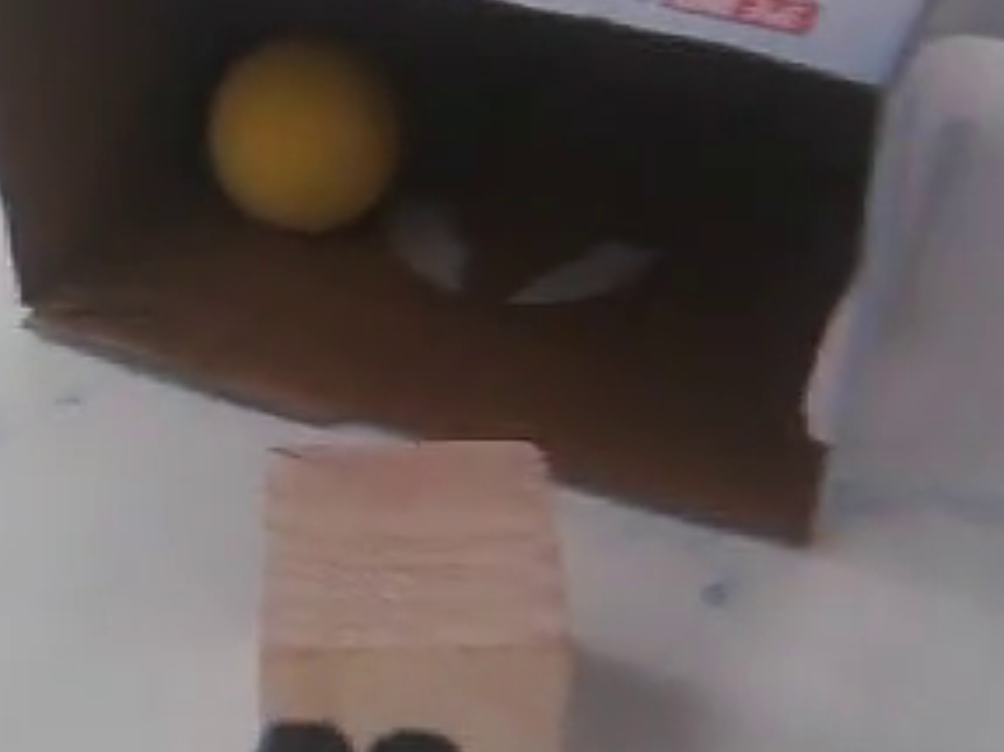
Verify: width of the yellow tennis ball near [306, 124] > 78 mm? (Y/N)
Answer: N.
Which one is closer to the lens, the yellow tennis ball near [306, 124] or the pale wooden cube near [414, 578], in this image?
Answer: The pale wooden cube.
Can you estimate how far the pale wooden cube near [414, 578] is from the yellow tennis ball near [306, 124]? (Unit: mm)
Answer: 212 mm.
